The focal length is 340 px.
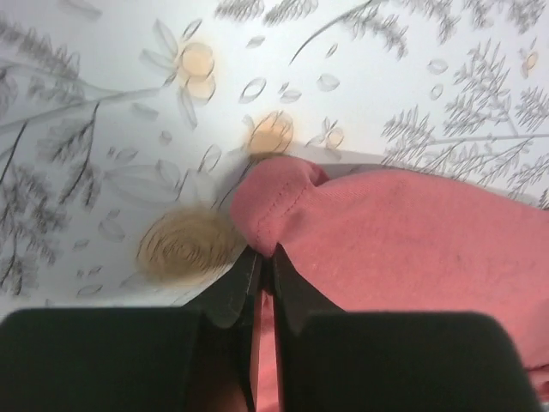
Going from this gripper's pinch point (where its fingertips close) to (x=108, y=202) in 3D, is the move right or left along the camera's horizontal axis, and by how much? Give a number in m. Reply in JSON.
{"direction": "left", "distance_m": 0.053}

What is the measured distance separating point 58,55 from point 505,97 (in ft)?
0.653

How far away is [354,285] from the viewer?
0.586 ft

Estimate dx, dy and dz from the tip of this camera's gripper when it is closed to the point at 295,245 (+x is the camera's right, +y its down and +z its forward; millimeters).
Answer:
(14, -2, 0)

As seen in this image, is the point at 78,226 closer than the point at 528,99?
Yes

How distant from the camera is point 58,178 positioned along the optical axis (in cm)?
10.5

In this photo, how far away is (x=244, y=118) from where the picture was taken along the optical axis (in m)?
0.121

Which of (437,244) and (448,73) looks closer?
(448,73)

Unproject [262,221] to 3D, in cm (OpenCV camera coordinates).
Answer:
(-0.2, 0.5, 12.9)

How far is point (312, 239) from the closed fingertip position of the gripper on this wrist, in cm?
2.3

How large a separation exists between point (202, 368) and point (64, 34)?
9.6 cm

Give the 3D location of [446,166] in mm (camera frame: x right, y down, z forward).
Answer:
(96, -23, 179)

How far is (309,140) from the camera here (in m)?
0.136

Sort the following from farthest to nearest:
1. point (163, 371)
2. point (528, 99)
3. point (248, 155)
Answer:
point (528, 99) > point (248, 155) > point (163, 371)

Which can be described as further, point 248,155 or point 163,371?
point 248,155

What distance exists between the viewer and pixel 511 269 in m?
0.235

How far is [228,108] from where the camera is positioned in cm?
11.7

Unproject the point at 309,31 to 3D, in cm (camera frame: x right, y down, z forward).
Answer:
(1.4, -6.2, 11.6)

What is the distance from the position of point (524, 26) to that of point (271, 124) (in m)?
0.133

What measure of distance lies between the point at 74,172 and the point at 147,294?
5.8 cm

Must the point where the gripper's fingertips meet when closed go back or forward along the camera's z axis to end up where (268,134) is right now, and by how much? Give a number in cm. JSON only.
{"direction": "back", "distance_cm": 2.2}

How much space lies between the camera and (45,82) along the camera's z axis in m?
0.093

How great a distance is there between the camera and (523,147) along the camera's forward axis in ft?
0.656

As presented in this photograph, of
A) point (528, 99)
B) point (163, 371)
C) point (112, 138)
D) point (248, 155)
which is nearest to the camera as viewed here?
point (163, 371)

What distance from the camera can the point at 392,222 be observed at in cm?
17.3

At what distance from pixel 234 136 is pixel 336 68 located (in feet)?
0.153
